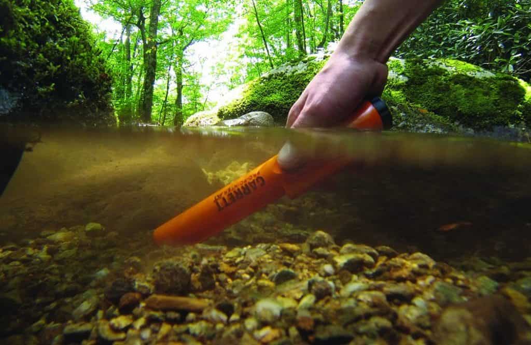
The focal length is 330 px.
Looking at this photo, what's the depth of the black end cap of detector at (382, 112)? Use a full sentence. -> The range from the camera to the black end cap of detector at (382, 112) is 35.2 cm.
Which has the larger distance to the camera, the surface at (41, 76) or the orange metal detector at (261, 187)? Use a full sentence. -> Ranking the surface at (41, 76) and the orange metal detector at (261, 187) by depth, the farther comes out as the surface at (41, 76).
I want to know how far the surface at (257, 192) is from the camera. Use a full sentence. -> Seen from the camera, the surface at (257, 192) lies at a depth of 27.2 cm.
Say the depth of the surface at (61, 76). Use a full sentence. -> From where the picture was taken, the surface at (61, 76) is about 50.6 cm away.
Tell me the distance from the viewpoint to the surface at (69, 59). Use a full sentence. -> The camera is separated from the surface at (69, 59) by 51.0 cm.
